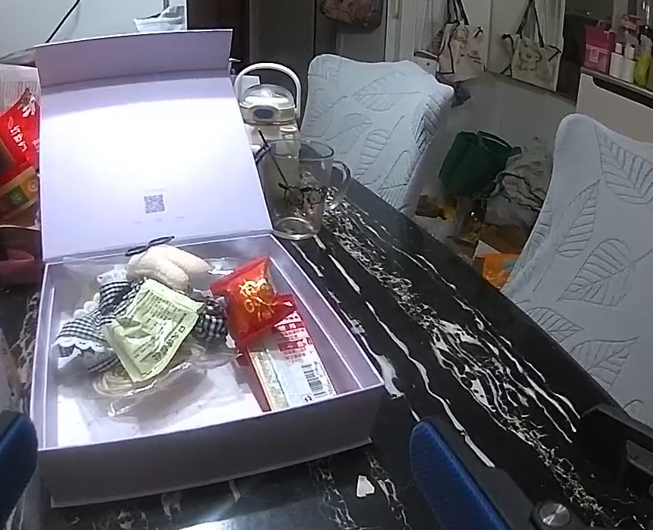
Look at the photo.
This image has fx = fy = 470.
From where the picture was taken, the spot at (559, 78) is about 2.420 m away.
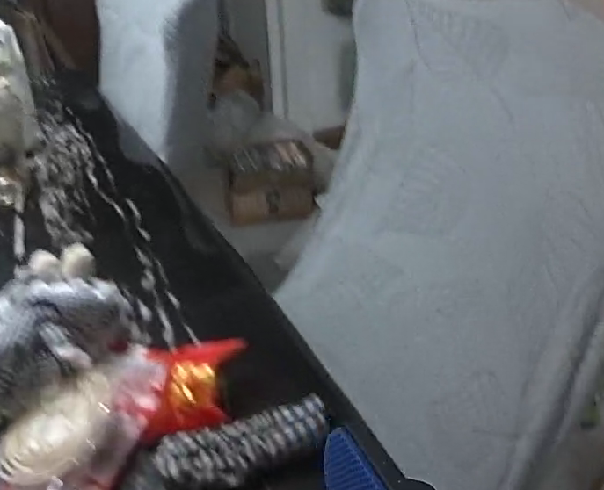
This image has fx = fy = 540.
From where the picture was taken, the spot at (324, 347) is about 0.633 m away.
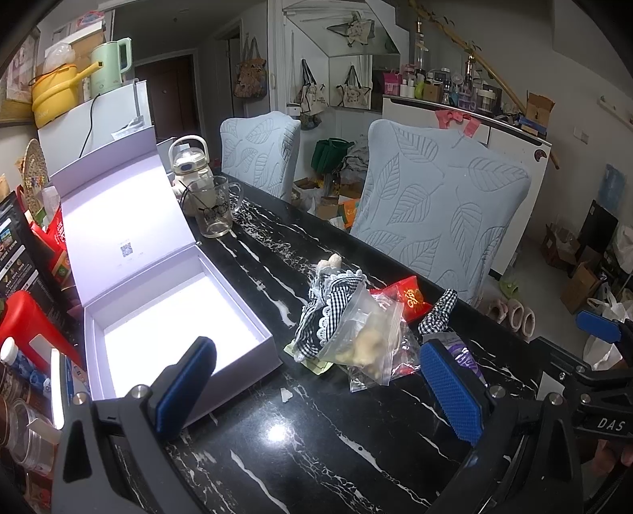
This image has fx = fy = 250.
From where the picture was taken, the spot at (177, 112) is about 2.802 m away.
